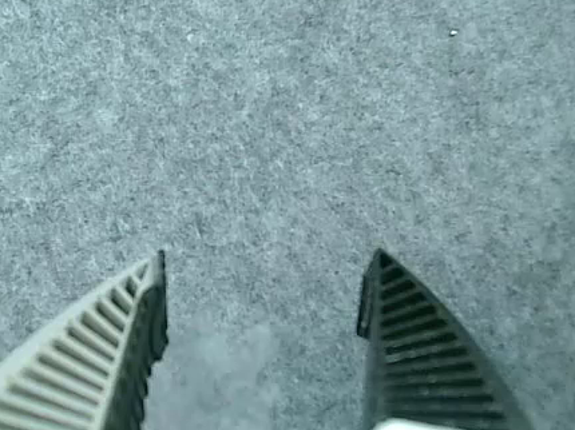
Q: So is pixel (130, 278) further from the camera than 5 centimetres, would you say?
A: Yes.
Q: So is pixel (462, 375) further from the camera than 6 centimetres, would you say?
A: Yes.
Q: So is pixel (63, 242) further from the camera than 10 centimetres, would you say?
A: Yes.
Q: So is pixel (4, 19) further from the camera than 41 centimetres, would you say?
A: No.
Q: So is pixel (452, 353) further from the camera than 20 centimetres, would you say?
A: No.
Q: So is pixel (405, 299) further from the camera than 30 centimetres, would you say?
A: No.
